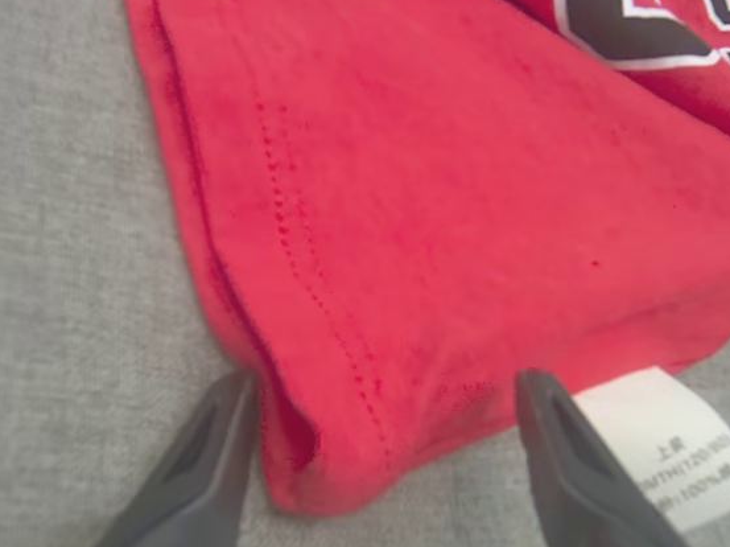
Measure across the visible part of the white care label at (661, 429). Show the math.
Real span ≈ 3.1 cm
Endpoints: (622, 376), (725, 514)
Span in pixels = √((725 - 622)² + (514 - 376)²) = 172 px
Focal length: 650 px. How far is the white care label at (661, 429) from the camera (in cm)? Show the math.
Depth = focal length · real span / span in pixels = 650 · 3.1 / 172 = 11.7 cm
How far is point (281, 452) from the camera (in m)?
0.093
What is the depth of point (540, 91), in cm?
15.4
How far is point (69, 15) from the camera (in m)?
0.109
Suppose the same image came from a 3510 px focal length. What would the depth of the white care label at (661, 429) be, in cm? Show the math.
Depth = focal length · real span / span in pixels = 3510 · 3.1 / 172 = 63.3 cm
